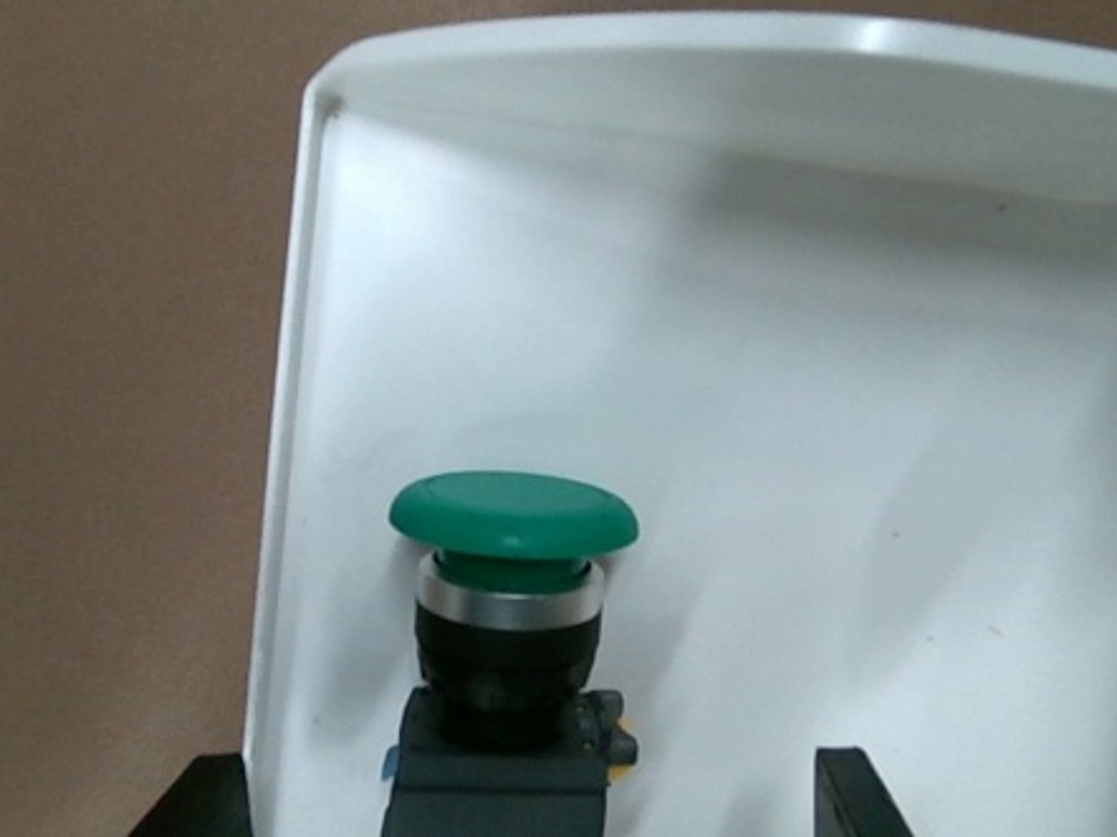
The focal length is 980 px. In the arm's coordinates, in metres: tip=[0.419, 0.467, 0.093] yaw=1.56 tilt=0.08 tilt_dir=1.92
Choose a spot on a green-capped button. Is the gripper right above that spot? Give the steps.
Green-capped button: pixel (521, 532)
Going straight down, the gripper lands at: (532, 772)
Error right in the picture ~ -0.001 m
Error up in the picture ~ 0.043 m
Picture right, in the arm's axes = (cos(yaw), sin(yaw)) = (cos(1.56), sin(1.56)) = (0.011, 1.000)
Picture up, in the arm's axes = (-sin(yaw), cos(yaw)) = (-1.000, 0.011)
Move = error right * picture right + error up * picture up = -0.001 * (0.011, 1.000) + 0.043 * (-1.000, 0.011) = (-0.043, -0.001) m
Goal = tip + move = (0.419, 0.467) + (-0.043, -0.001) = (0.376, 0.466) m
Distance to move = sqrt((-0.043)**2 + (-0.001)**2) = 0.043 m
Lined up (within 0.02 m)? 0.043 >= 0.02, so no
